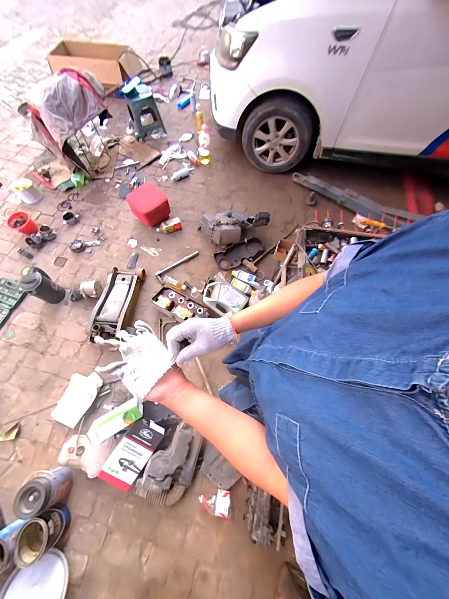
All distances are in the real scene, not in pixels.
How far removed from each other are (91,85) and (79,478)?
114.37 inches

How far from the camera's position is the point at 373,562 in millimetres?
158

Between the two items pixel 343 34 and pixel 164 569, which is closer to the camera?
pixel 164 569

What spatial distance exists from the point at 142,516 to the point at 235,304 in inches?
50.88

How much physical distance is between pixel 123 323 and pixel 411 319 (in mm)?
1485

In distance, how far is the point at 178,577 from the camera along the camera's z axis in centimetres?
103.2

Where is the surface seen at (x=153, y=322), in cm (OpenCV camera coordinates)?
(-51.3, 16.8, 151.6)

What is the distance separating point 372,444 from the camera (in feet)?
0.56

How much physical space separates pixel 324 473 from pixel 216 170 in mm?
2355

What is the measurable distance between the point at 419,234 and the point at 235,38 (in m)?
2.23

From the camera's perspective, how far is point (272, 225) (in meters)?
1.82

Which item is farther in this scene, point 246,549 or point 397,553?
point 246,549

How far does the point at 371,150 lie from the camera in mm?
1731

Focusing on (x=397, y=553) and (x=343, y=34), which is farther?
(x=343, y=34)

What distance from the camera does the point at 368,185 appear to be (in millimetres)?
1882

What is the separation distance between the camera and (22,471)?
1.19 meters

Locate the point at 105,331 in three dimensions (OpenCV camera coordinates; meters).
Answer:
(-0.746, 0.198, 1.318)

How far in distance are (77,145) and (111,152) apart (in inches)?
12.01

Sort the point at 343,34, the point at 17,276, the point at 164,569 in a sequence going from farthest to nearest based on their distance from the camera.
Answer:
the point at 17,276 > the point at 343,34 > the point at 164,569

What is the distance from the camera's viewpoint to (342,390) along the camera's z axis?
218mm

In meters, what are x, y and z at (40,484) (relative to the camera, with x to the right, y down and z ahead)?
(-0.900, 0.902, 1.025)

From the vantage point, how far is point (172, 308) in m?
1.47

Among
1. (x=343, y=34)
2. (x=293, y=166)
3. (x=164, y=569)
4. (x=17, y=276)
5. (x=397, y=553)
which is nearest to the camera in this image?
(x=397, y=553)
